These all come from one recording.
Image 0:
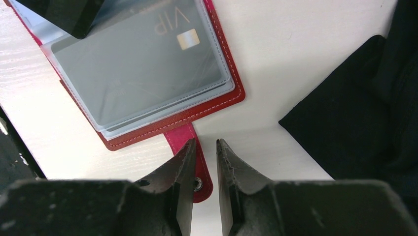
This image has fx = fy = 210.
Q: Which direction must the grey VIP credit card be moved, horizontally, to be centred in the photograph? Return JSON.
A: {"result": "right"}
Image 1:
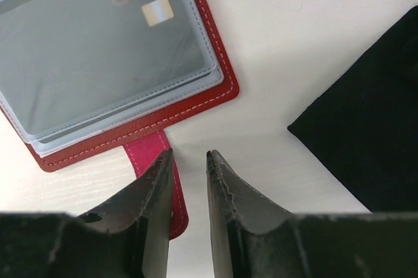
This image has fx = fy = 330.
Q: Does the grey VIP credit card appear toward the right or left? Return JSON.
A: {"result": "left"}
